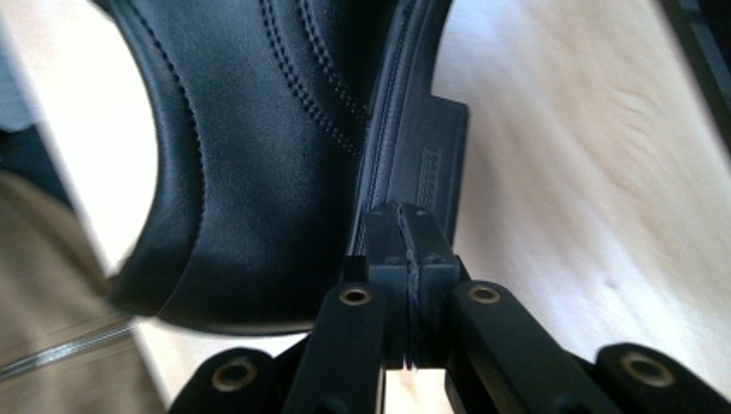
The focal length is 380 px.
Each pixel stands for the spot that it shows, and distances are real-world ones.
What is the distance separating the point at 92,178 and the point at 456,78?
0.201m

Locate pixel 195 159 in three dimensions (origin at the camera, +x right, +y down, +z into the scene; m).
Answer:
(-0.037, -0.010, 0.082)

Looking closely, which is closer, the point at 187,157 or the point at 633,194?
the point at 187,157

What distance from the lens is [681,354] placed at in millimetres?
188

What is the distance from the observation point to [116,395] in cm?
22.7

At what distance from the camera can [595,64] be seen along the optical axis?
7.28 inches

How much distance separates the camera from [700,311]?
187mm

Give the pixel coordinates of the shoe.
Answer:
(259, 147)

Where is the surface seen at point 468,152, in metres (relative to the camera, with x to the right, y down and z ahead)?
(0.052, -0.027, 0.190)

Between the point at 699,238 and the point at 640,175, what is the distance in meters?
0.043

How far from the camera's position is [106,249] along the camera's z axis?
20.4 centimetres

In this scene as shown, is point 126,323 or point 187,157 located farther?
point 126,323

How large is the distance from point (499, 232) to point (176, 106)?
0.159 metres

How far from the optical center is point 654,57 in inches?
7.22

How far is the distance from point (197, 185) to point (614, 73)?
0.656 feet

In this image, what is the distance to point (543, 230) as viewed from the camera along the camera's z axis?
7.45 inches

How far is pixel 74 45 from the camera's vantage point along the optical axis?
0.200 meters
